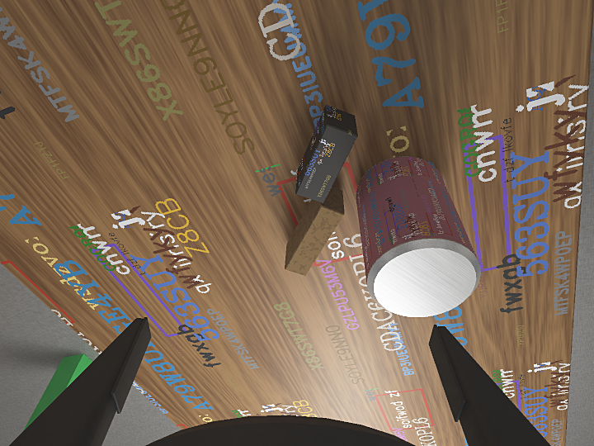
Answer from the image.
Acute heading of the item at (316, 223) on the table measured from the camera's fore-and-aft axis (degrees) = 20
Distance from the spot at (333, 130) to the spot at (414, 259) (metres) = 0.10
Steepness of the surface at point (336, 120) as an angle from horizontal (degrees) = 90
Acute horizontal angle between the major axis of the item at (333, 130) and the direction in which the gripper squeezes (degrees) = 71
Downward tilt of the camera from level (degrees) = 52
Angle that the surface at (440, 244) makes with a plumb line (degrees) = 46
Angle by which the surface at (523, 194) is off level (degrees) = 0
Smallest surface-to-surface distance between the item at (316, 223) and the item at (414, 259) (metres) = 0.01
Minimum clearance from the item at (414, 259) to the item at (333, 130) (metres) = 0.03
